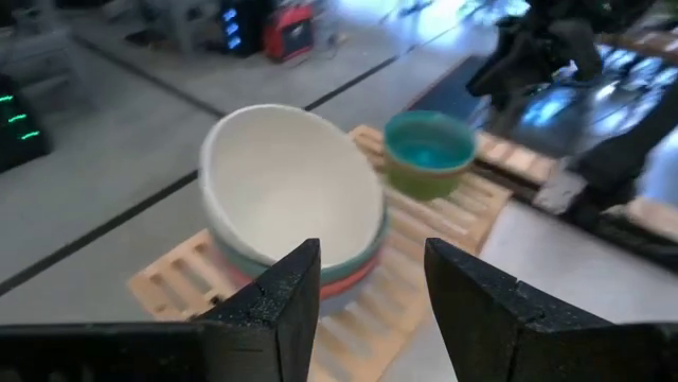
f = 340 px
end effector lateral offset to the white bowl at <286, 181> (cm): left 6.2
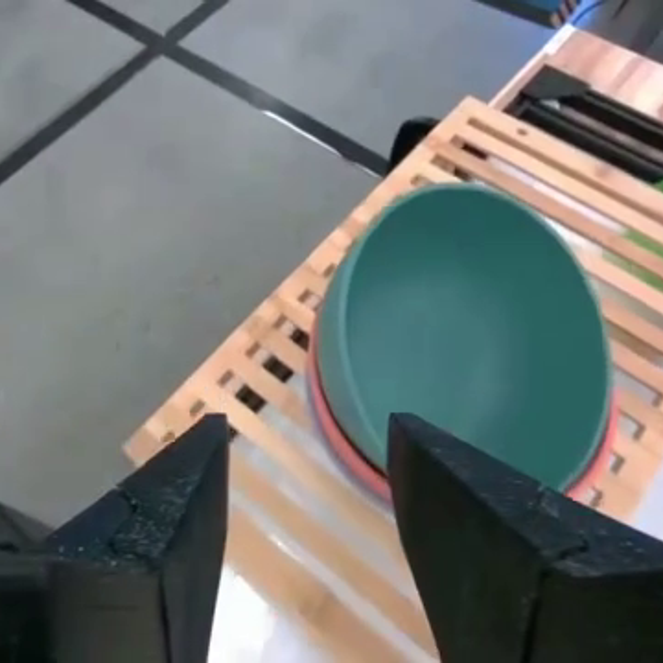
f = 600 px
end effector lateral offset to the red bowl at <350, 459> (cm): right 3.2
